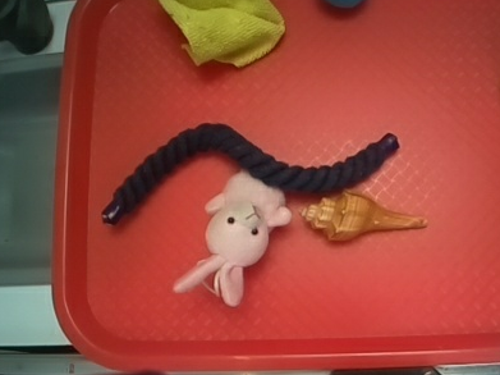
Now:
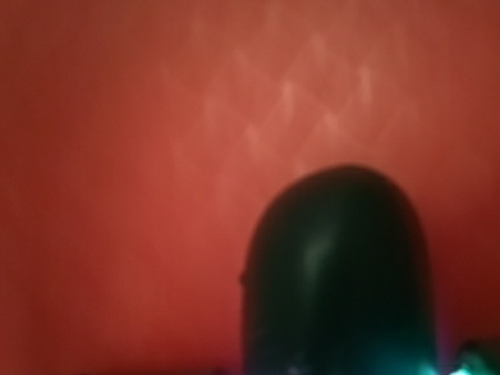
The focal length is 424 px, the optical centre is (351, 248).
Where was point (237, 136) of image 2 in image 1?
out of view
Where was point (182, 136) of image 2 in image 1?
[493, 211]
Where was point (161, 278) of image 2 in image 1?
[484, 247]
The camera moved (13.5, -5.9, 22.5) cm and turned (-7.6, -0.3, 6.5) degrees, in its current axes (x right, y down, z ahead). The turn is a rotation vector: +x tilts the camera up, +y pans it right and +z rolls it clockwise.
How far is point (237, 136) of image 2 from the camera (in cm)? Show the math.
Same point in image 1: out of view, so can't triangulate
Depth ≈ 8.2 cm
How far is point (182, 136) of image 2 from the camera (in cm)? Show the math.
Same point in image 1: (493, 211)
Lens distortion: small
With the camera's turn undone = (493, 211) rotated by (7.6, 0.3, -6.5) degrees = (490, 137)
Disparity in x = 490 − 182 = 308 px
Pixels from centre = 490 − 351 = 139 px
Depth = (focal length × move right − pixels from centre × move ahead) / disparity = (424 × 13.5 − 139 × 22.5) / 308 = (5724 − 3127.5) / 308 = 2596.5 / 308 = 8.4 cm
